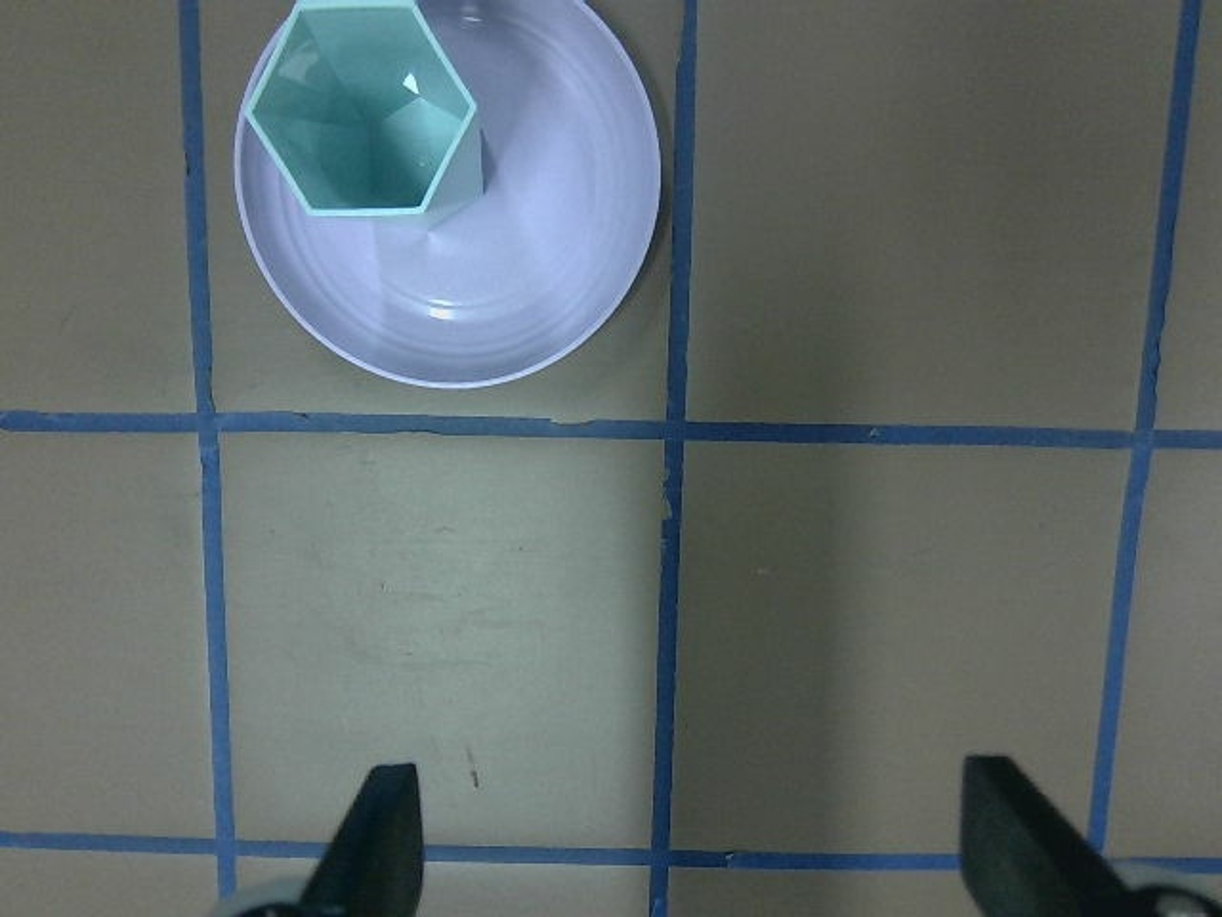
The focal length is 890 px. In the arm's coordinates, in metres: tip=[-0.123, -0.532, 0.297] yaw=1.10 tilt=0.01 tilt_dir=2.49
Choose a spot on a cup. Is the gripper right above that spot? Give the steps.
Cup: pixel (363, 106)
Spot straight below the gripper: (643, 513)
Offset right in the image ≈ -0.127 m
Offset up in the image ≈ 0.199 m
Image right, in the arm's axes = (cos(yaw), sin(yaw)) = (cos(1.10), sin(1.10)) = (0.454, 0.891)
Image up, in the arm's axes = (-sin(yaw), cos(yaw)) = (-0.891, 0.454)
Move = offset right × image right + offset up × image up = -0.127 × (0.454, 0.891) + 0.199 × (-0.891, 0.454) = (-0.235, -0.023) m
Target = tip + move = (-0.123, -0.532) + (-0.235, -0.023) = (-0.358, -0.555) m
Distance to move = √((-0.235)² + (-0.023)²) = 0.236 m
Lined up (within 0.02 m)? 0.236 ≥ 0.02, so no
